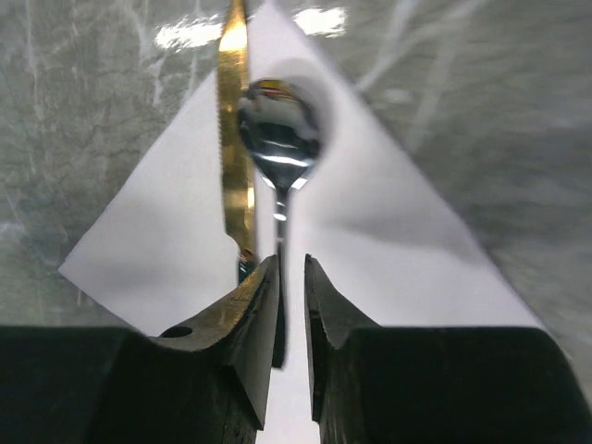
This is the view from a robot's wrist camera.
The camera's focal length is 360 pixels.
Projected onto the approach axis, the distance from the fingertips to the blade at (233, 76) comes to 2.4 inches.
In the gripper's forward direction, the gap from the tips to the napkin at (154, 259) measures 1.5 inches.
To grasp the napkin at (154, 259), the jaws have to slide left.
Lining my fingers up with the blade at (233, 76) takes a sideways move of 0.9 inches to the left.
